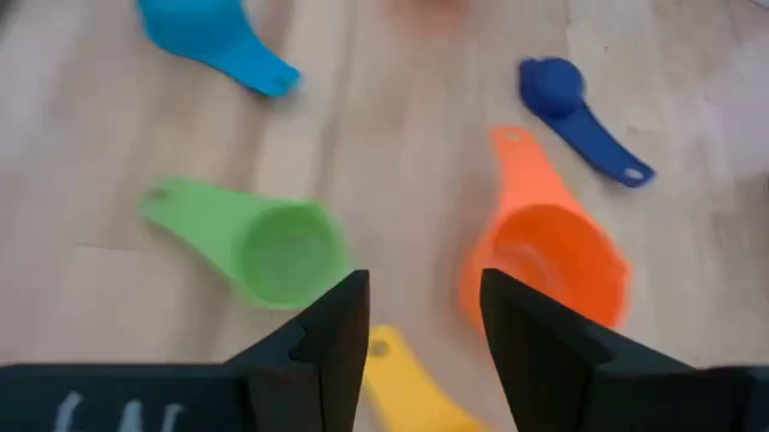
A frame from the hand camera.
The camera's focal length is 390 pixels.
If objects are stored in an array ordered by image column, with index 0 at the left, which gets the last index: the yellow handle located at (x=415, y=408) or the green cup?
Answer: The yellow handle.
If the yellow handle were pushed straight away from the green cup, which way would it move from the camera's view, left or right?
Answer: Right.
